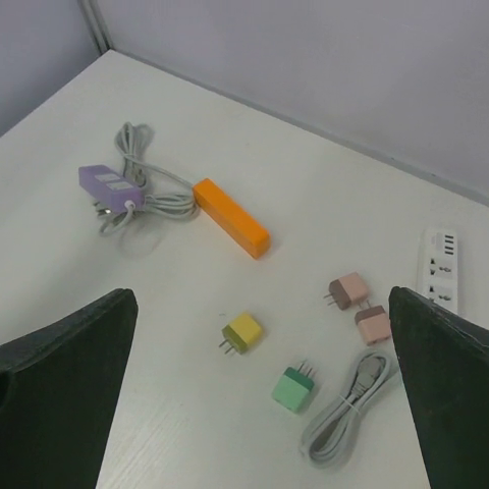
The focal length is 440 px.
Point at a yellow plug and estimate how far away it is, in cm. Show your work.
Location: (243, 331)
Edges: (227, 348), (255, 319)
Size in pixels = √((255 − 227)² + (348 − 319)²) = 40 px
Actual size ≈ 5.7 cm
Distance = focal length × actual size / size in pixels = 440 × 5.7 / 40 = 62.7 cm
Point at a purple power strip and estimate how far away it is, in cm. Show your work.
Location: (106, 185)
Edges: (100, 202), (118, 175)
Size in pixels = √((118 − 100)² + (202 − 175)²) = 32 px
Actual size ≈ 5.4 cm
Distance = focal length × actual size / size in pixels = 440 × 5.4 / 32 = 74.2 cm
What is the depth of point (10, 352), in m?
0.090
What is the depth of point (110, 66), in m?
0.975
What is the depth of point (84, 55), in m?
1.014
